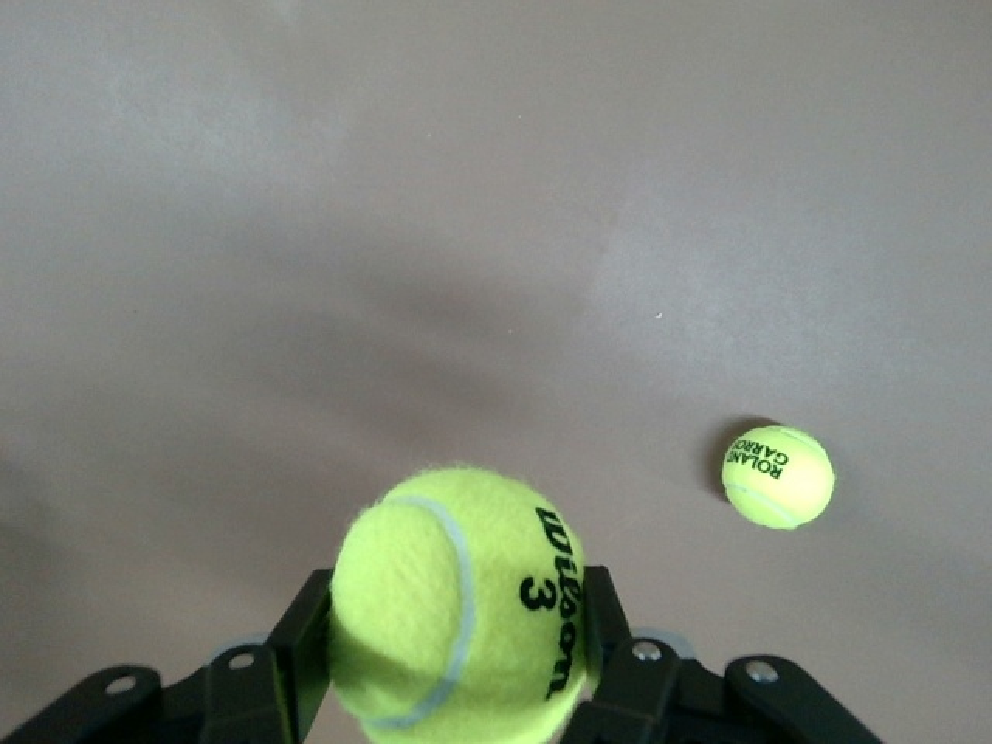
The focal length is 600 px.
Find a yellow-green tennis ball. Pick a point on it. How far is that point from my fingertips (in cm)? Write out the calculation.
Where the fingertips would meet: pixel (459, 592), depth ≈ 16.4 cm
Yellow-green tennis ball: pixel (777, 468), depth ≈ 37.3 cm
Forward = object depth - fingertip depth = 37.3 - 16.4 = 20.9 cm
Right of the fingertips ≈ 18.5 cm
Down from the fingertips ≈ -0.1 cm
Total distance = sqrt(forward^2 + right^2 + down^2) = sqrt(20.9^2 + 18.5^2 + (-0.1)^2) = 27.9 cm
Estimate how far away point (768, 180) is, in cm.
40.7
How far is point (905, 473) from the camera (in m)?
0.420
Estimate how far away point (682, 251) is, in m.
0.421
